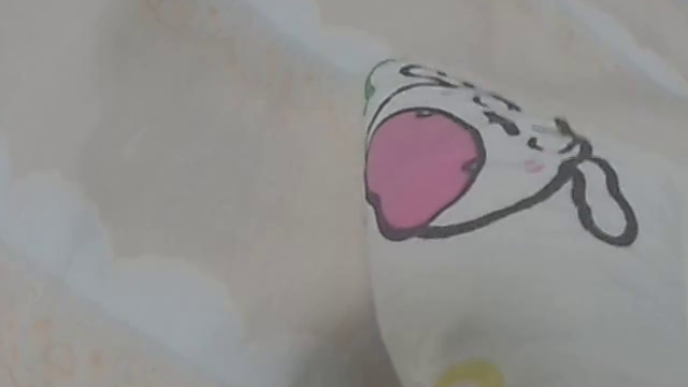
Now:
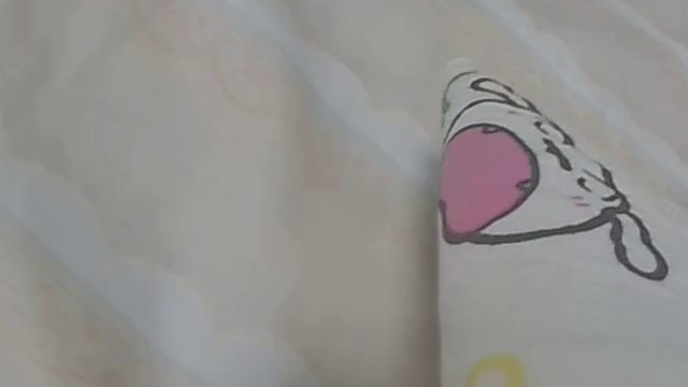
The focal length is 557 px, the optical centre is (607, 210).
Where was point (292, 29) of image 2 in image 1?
out of view
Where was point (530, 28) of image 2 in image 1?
out of view
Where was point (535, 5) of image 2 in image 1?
out of view
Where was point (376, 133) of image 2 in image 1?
out of view
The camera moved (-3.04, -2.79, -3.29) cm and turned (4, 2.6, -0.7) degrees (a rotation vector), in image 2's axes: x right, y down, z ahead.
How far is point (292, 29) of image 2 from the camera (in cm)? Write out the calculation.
Same point in image 1: out of view, so can't triangulate
Depth ≈ 14.1 cm
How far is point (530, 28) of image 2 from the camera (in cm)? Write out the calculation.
Same point in image 1: out of view, so can't triangulate
Depth ≈ 21.5 cm
